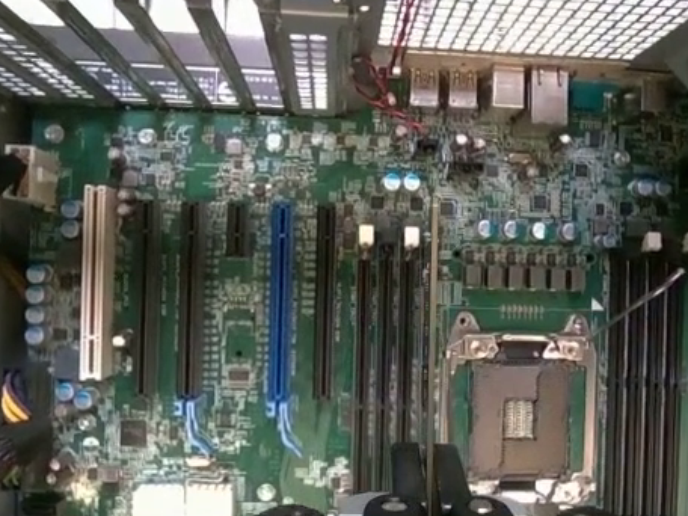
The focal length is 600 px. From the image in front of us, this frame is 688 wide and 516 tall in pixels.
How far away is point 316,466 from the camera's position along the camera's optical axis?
279mm

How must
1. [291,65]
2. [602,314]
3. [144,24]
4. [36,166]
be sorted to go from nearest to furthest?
1. [144,24]
2. [291,65]
3. [36,166]
4. [602,314]

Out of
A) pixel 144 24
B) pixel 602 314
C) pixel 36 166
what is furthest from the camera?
pixel 602 314

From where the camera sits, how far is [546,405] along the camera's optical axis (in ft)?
0.92

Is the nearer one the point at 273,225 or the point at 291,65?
the point at 291,65

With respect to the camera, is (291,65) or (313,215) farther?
(313,215)

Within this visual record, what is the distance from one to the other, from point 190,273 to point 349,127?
0.10 m

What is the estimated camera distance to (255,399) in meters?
0.28

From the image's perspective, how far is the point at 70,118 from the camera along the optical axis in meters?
0.28

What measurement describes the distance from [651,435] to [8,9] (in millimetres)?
312

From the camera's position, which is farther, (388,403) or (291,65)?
(388,403)

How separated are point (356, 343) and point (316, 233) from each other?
0.181 feet

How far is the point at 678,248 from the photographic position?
0.27m

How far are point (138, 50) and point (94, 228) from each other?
8.8cm

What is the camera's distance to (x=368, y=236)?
265mm

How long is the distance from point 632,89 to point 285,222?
0.18 meters

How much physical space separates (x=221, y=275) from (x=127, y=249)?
44 millimetres

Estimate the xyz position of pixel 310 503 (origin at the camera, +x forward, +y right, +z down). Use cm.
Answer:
(27.8, -1.6, 11.6)

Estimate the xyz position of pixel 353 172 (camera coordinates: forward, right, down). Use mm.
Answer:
(285, 5, -40)

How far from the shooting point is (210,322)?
281 mm

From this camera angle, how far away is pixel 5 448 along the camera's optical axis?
20.5 centimetres

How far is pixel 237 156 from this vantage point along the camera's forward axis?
28.4 cm

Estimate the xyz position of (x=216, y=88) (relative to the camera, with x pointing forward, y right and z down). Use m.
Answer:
(0.252, -0.053, -0.070)
